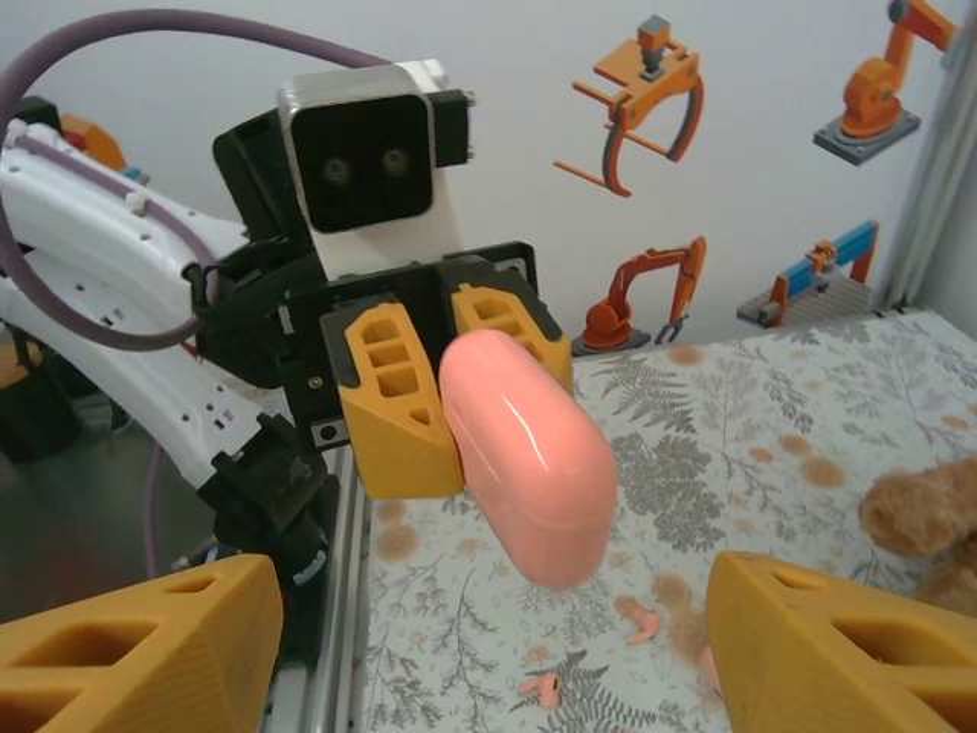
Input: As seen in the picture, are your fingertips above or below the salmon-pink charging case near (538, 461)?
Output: In the picture, the fingertips are below the salmon-pink charging case near (538, 461).
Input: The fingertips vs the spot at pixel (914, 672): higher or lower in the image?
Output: The fingertips are higher in the image.
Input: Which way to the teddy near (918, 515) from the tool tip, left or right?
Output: The teddy near (918, 515)? right.
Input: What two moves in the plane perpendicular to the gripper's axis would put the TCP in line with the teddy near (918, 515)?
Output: It's 294 millimeters right and 202 millimeters down in the gripper's frame.
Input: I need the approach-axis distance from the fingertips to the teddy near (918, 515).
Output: 253 millimeters forward.
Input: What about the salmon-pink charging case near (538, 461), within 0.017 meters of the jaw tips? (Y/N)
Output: N
